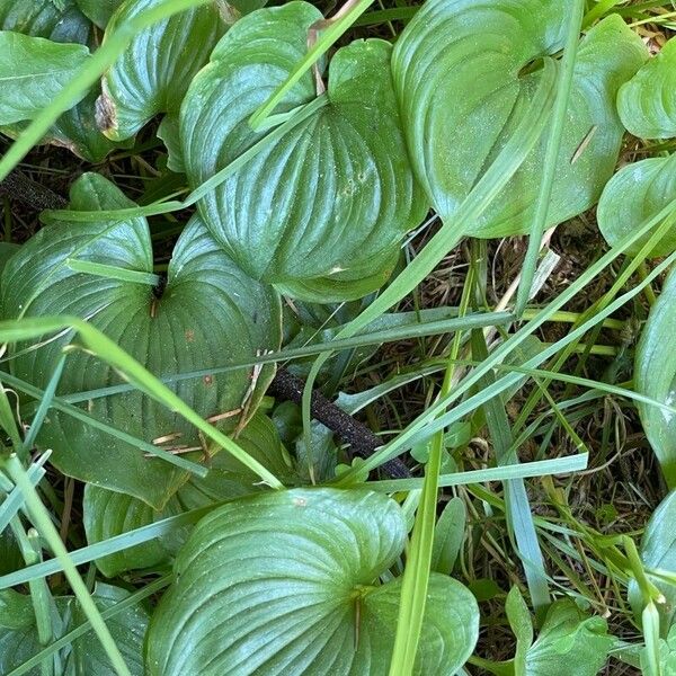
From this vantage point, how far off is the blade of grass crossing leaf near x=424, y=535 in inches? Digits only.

12.0

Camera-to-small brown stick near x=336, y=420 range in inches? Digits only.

15.0

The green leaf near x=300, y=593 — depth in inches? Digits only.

12.3

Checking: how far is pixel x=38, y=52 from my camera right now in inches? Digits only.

12.5

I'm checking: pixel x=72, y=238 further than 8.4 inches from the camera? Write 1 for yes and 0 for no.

1

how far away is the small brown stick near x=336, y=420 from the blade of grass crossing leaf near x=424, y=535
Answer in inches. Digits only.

3.2

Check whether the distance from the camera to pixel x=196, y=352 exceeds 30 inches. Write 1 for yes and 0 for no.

0

